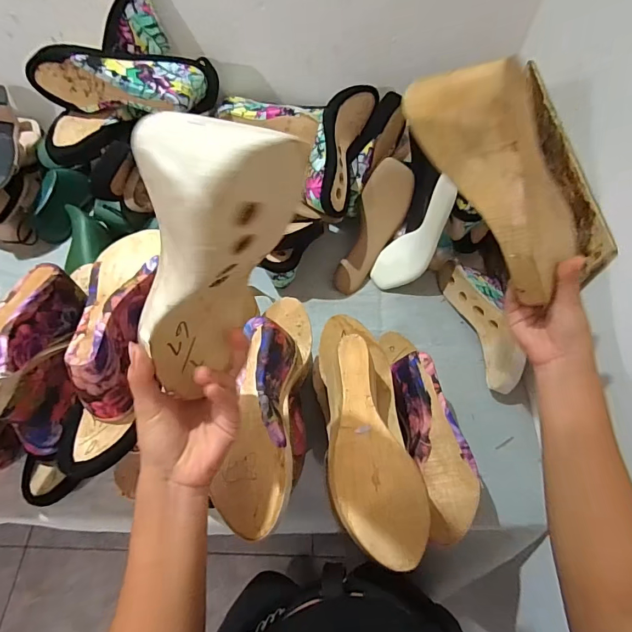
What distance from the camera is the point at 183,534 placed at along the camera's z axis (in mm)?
306

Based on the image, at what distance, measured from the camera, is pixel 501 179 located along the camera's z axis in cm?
34.0

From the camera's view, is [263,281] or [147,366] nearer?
[147,366]

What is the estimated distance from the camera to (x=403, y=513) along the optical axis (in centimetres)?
35.9

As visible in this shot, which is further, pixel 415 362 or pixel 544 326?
pixel 415 362

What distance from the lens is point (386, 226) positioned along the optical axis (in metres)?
0.722

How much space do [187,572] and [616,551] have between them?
332 millimetres

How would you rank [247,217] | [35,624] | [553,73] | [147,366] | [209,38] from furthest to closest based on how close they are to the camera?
[35,624], [209,38], [553,73], [147,366], [247,217]

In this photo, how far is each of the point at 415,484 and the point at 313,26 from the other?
2.397ft

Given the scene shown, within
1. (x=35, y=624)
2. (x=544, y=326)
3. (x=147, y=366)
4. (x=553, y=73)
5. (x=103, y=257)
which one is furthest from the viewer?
(x=35, y=624)

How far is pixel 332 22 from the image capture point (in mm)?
705

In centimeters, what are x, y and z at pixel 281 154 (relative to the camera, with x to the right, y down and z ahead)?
(-1.5, -6.8, 17.4)

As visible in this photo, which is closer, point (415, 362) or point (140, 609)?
point (140, 609)

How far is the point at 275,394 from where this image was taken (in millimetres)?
431

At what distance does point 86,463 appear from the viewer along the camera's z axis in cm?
44.5

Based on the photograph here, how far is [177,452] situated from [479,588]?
651 mm

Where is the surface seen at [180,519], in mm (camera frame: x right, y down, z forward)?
(-100, 150, 306)

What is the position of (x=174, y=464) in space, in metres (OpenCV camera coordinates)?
(-0.104, 0.109, 0.303)

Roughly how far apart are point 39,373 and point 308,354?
30.7 cm

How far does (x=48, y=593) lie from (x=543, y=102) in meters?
1.619

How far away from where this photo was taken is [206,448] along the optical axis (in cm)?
31.1

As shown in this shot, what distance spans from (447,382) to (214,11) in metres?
0.702

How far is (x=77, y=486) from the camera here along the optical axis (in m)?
0.553
